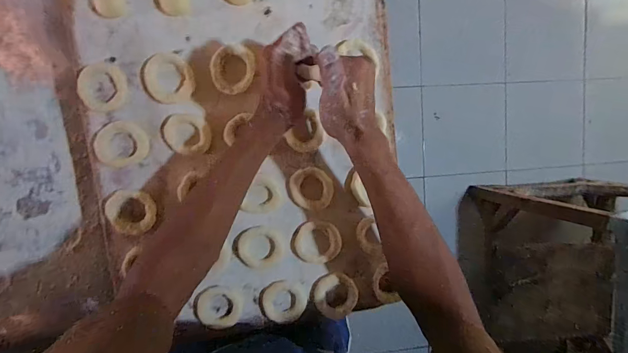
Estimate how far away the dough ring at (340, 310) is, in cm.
50.5
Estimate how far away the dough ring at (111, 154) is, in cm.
45.6
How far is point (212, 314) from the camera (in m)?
0.48
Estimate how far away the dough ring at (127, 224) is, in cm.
46.6
